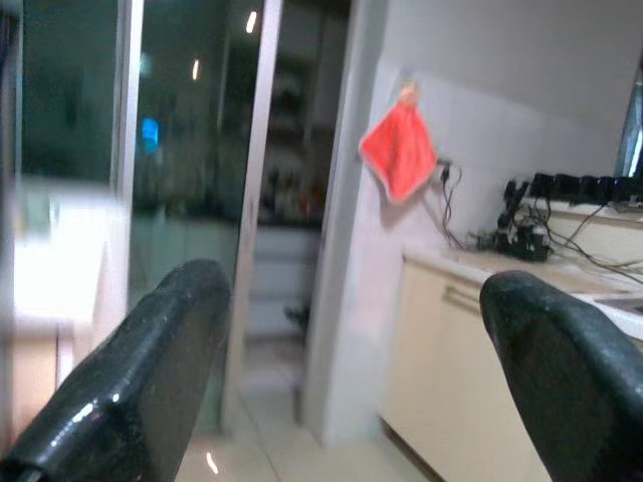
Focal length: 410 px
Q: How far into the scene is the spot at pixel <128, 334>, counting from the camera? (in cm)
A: About 6.7 cm.
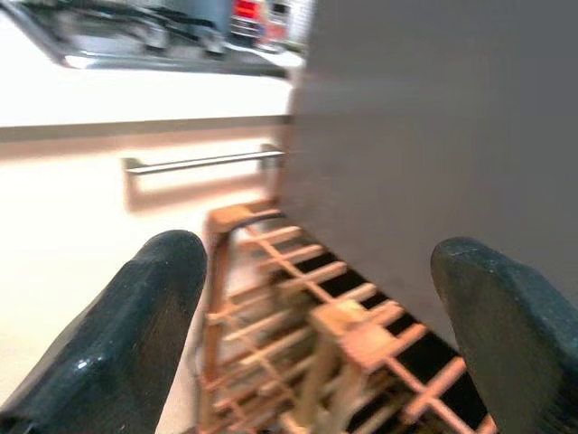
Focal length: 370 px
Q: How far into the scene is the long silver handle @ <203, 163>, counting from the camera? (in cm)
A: About 42.2 cm.
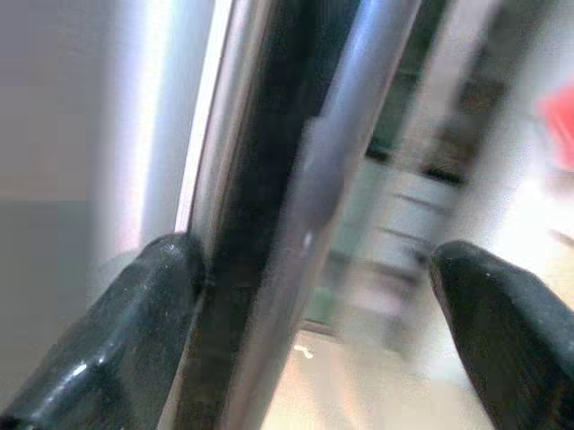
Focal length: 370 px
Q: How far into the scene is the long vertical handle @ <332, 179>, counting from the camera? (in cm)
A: About 8.2 cm.
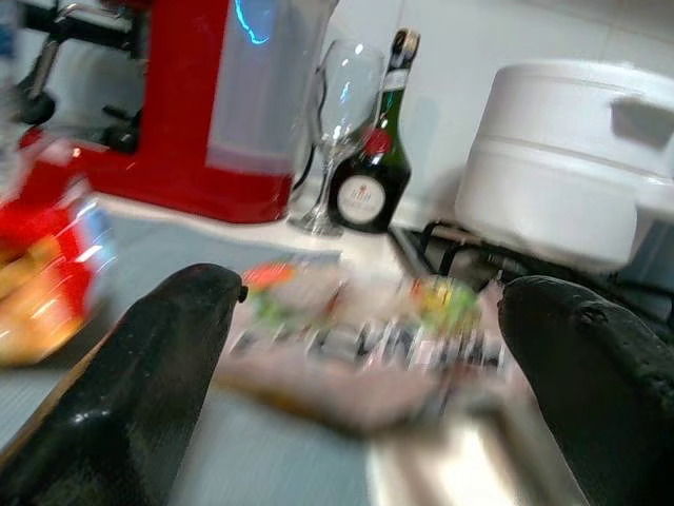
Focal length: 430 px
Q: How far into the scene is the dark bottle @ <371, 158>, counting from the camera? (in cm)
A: About 48.8 cm.
